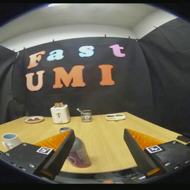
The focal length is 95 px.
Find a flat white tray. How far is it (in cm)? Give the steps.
Pixel: (115, 117)
Edges: (105, 117), (126, 117)
Size in pixels = 126 - 105 = 21 px
Physical size ≈ 17.1 cm
Distance = focal length · physical size / size in pixels = 95 · 17.1 / 21 = 77.4 cm
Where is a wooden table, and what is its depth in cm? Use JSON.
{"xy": [108, 143], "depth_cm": 37.8}
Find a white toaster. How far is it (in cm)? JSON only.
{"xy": [60, 113], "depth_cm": 70.4}
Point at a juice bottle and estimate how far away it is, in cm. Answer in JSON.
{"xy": [78, 153], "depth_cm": 18.4}
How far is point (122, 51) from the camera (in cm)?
101.7
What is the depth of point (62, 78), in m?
0.98
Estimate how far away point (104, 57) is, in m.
1.00
